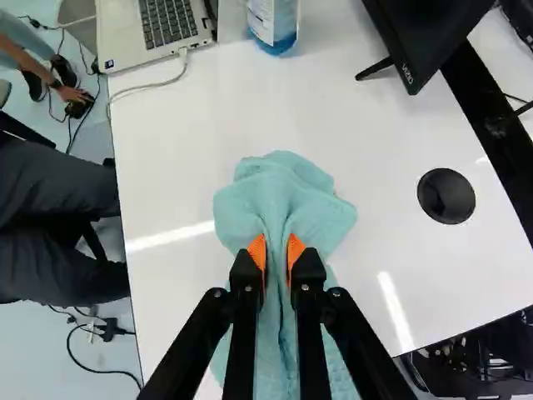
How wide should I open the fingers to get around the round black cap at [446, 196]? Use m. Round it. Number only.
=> 0.09
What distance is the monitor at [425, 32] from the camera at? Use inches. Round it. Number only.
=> 10
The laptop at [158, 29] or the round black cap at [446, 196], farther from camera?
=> laptop
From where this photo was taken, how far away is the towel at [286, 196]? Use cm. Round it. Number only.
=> 19
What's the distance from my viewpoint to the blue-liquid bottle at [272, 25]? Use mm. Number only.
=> 312
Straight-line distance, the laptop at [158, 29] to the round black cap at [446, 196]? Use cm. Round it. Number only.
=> 59
